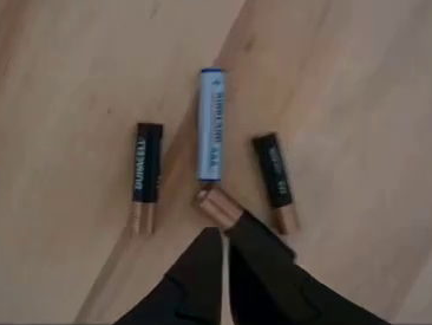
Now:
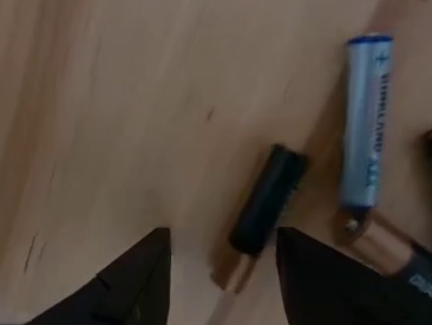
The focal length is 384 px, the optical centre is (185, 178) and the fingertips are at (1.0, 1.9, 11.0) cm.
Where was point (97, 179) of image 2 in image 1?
[23, 150]
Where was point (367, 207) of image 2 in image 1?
[212, 180]
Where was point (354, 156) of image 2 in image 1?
[203, 145]
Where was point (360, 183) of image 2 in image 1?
[207, 164]
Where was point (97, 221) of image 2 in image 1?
[20, 183]
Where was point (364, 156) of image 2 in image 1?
[208, 145]
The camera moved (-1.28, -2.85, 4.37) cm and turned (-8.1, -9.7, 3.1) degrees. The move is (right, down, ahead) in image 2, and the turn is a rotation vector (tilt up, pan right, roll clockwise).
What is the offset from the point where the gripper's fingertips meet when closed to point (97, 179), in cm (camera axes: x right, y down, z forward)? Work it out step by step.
In image 1: (23, 150)
Lens distortion: small
Without the rotation = (23, 150) rotated by (8.1, 9.7, -3.1) degrees = (90, 104)
Parallax in y = 104 - 179 = -75 px
Pixels from centre = 104 - 178 = -74 px
Depth = (focal length * move down - pixels from centre * move ahead) / parallax = (384 * (-2.85) - (-74) * 4.37) / (-75) = (-1094.4 - (-323.38)) / (-75) = -771.02 / (-75) = 10.3 cm
Right of the camera = (x - centre x) * depth / focal length = (97 - 185) * 10.3 / 384 = -2.4 cm
Down from the camera = (y - centre y) * depth / focal length = (179 - 178) * 10.3 / 384 = 0.0 cm
Offset = (right, down, depth) - fingertips = (-2.4, 0.0, 10.3) - (1.0, 1.9, 11.0) = (-3.4, -1.9, -0.7) cm
Would closing now pinch that exact spot? no
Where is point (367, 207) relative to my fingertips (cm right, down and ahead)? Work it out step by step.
In image 1: (212, 180)
Lens distortion: small
Without the rotation = (212, 180) rotated by (8.1, 9.7, -3.1) degrees = (278, 121)
Parallax in x = 278 - 367 = -89 px
Pixels from centre = 278 - 185 = 93 px
Depth = (focal length * move right - pixels from centre * move ahead) / parallax = (384 * (-1.28) - 93 * 4.37) / (-89) = (-491.52 - 406.41) / (-89) = -897.93 / (-89) = 10.1 cm
Right of the camera = (x - centre x) * depth / focal length = (367 - 185) * 10.1 / 384 = 4.8 cm
Down from the camera = (y - centre y) * depth / focal length = (207 - 178) * 10.1 / 384 = 0.8 cm
Offset = (right, down, depth) - fingertips = (4.8, 0.8, 10.1) - (1.0, 1.9, 11.0) = (3.8, -1.1, -0.9) cm
Would closing now pinch that exact spot? maybe
